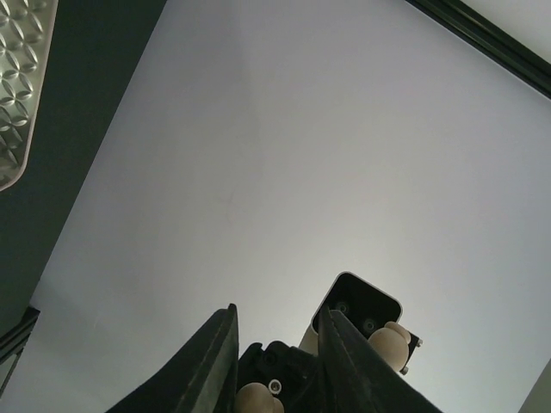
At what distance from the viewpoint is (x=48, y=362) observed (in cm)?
55.5

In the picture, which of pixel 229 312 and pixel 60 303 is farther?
pixel 60 303

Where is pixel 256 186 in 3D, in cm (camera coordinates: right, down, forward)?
(-3.4, -3.7, 55.1)

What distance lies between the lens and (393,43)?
21.33 inches

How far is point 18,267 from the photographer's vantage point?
1.267 ft

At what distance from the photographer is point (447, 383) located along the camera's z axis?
65.6 cm

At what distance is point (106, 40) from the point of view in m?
0.34

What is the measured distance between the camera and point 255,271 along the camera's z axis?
57.4 cm

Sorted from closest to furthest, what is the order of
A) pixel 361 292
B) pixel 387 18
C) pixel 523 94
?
pixel 361 292
pixel 387 18
pixel 523 94

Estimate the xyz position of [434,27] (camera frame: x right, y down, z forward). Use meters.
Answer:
(0.257, -0.297, 0.546)

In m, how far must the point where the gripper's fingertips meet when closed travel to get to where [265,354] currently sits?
0.10

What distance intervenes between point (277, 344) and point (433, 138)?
20.14 inches

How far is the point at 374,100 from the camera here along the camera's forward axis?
0.55 meters

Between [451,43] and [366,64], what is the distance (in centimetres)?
15.1

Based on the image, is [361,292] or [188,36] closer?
[361,292]

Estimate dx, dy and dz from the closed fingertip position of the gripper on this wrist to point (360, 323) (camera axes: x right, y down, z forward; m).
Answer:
(0.048, 0.034, 0.100)

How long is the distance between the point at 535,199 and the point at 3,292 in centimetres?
83.2

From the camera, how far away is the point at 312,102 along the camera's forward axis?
54.1cm

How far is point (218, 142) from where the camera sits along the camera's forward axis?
1.747 ft

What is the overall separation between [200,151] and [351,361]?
50.2cm

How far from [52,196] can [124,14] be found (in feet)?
0.71

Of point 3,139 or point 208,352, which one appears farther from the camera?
point 3,139

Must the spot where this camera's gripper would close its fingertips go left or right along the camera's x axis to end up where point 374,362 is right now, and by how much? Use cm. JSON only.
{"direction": "right", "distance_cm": 1.7}

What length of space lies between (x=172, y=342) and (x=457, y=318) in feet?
1.72

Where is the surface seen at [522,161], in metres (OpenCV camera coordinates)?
(0.441, -0.086, 0.600)

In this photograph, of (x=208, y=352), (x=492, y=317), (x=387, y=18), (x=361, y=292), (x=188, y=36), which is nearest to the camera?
(x=208, y=352)

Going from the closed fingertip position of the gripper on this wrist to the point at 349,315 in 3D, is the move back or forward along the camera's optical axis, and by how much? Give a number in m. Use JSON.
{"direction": "forward", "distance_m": 0.102}
